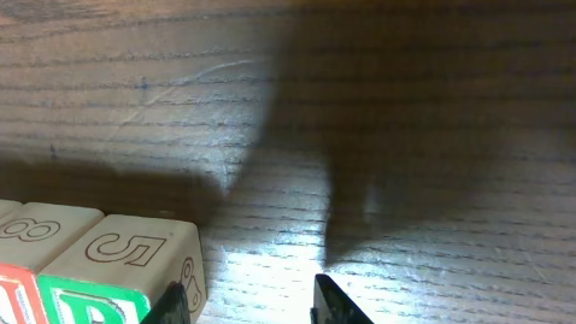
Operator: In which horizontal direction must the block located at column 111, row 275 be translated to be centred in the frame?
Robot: Right.
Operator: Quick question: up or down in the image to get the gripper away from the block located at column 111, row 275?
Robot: Down.
